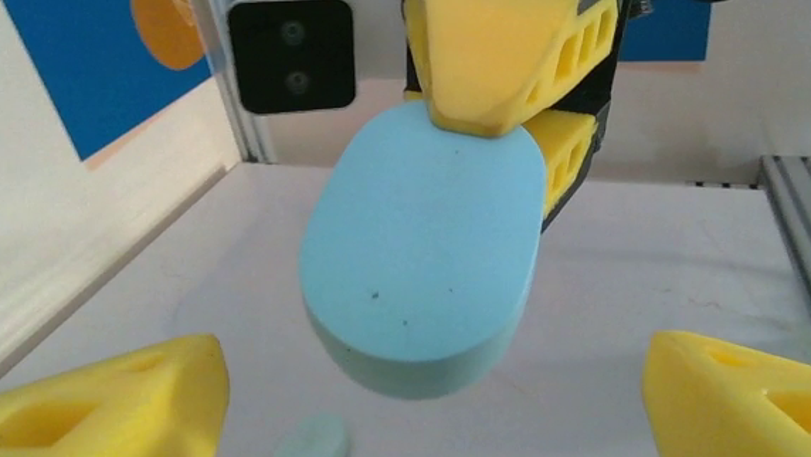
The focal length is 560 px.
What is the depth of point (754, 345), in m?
0.447
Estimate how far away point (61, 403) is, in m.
0.070
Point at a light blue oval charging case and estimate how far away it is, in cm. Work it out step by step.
Location: (418, 247)
Opposite edges: (383, 392), (450, 132)
Span in the image = √((450 − 383)² + (392 − 132)²) = 268 px
Real span ≈ 4.7 cm
Depth = focal length × real span / span in the image = 560 × 4.7 / 268 = 9.8 cm
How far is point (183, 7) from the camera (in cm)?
76.6
